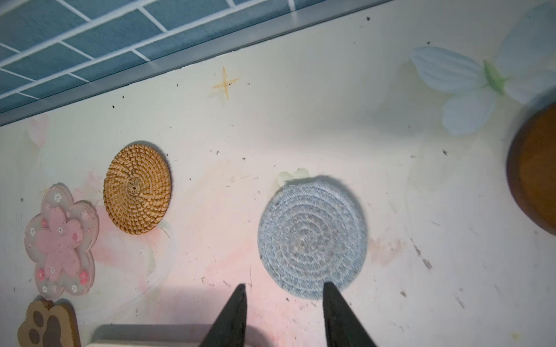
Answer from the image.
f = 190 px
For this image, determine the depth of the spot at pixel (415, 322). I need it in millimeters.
Depth: 171mm.

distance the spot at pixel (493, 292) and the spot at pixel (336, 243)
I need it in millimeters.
Looks like 126mm.

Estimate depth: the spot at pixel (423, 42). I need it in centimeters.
17.9cm or so.

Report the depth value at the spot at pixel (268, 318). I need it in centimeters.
The depth is 20.6cm.

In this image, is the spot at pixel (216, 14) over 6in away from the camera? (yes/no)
Yes.

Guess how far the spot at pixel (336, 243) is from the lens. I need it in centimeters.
18.9cm.

